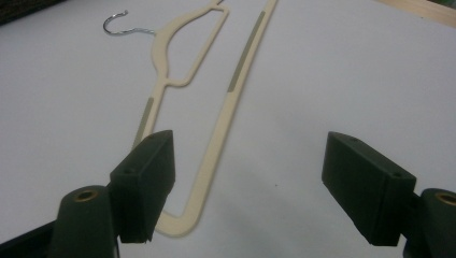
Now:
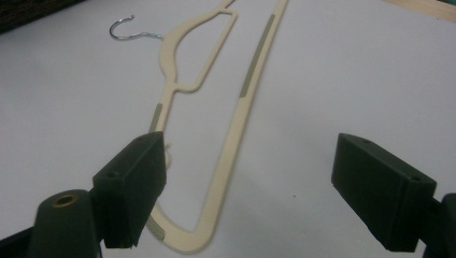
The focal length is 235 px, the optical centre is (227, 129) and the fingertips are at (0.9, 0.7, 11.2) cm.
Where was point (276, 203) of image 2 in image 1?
[260, 192]
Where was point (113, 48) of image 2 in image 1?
[107, 44]
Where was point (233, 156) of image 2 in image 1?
[220, 148]
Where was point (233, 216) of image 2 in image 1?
[218, 203]
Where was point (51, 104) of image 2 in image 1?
[46, 98]
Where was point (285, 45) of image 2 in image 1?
[274, 42]
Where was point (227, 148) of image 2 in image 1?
[214, 141]
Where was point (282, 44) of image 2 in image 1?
[271, 41]
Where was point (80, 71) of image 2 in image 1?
[74, 65]
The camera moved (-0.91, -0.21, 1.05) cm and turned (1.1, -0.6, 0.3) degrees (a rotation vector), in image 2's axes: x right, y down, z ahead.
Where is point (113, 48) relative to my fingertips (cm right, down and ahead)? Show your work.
Match in image 1: (107, 44)
Lens distortion: small
With the camera's turn undone = (107, 44) rotated by (-1.1, 0.6, -0.3) degrees = (110, 50)
Parallax in x = 110 − 113 = -3 px, too small to triangulate
Depth by eye ≈ 28.0 cm
Right of the camera = (x − centre x) × depth / focal length = (113 − 227) × 28.0 / 235 = -13.6 cm
Down from the camera = (y − centre y) × depth / focal length = (48 − 129) × 28.0 / 235 = -9.7 cm
From the fingertips = (right, down, depth) − fingertips = (-13.6, -9.7, 28.0) − (0.9, 0.7, 11.2) = (-14.5, -10.4, 16.8) cm
Would the fingertips close on that exact spot? no
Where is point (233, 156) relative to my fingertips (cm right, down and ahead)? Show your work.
Match in image 1: (220, 148)
Lens distortion: small, but the parallax is too slight for a reliable depth
Depth by eye ≈ 19.1 cm
Right of the camera = (x − centre x) × depth / focal length = (233 − 227) × 19.1 / 235 = 0.5 cm
Down from the camera = (y − centre y) × depth / focal length = (156 − 129) × 19.1 / 235 = 2.2 cm
From the fingertips = (right, down, depth) − fingertips = (0.5, 2.2, 19.1) − (0.9, 0.7, 11.2) = (-0.4, 1.5, 7.9) cm
Would the fingertips close on that exact spot? no
